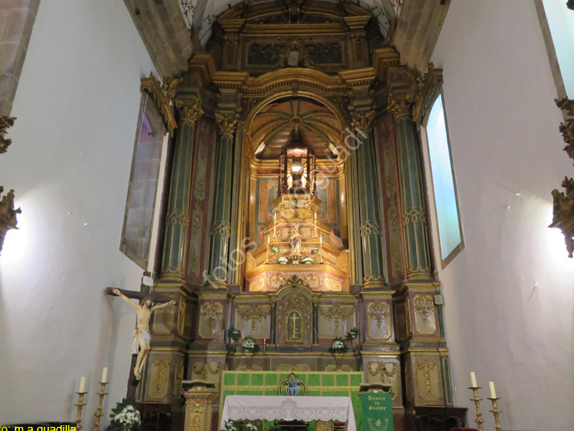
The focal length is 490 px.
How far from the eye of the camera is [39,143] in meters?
5.68

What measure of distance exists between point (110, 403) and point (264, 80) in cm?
847

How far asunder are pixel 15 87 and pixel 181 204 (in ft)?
18.7

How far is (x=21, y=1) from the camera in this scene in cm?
553

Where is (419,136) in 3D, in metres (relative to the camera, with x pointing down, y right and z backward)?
(-1.75, 2.96, -10.97)

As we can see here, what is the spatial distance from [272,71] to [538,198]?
882 cm

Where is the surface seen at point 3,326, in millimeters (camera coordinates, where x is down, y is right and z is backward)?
(1132, -2898, -5030)

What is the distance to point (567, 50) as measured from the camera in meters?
5.05

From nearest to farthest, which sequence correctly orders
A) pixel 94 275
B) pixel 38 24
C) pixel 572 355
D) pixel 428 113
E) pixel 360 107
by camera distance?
pixel 572 355 → pixel 38 24 → pixel 94 275 → pixel 428 113 → pixel 360 107

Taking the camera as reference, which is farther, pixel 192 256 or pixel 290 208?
pixel 290 208

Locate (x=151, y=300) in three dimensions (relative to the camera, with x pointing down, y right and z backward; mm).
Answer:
(1349, -2147, -7796)

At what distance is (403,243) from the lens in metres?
10.4

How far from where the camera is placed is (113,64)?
8.07m

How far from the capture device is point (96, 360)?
23.4 ft

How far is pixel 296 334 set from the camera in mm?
10220

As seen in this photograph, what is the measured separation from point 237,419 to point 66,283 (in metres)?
2.88

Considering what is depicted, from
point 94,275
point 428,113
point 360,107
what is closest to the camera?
point 94,275

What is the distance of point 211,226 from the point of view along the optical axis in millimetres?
11373

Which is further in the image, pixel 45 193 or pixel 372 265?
pixel 372 265

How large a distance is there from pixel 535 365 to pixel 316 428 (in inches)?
133

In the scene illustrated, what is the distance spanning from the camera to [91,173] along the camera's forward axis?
281 inches

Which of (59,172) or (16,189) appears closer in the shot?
(16,189)

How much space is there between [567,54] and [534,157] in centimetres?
108
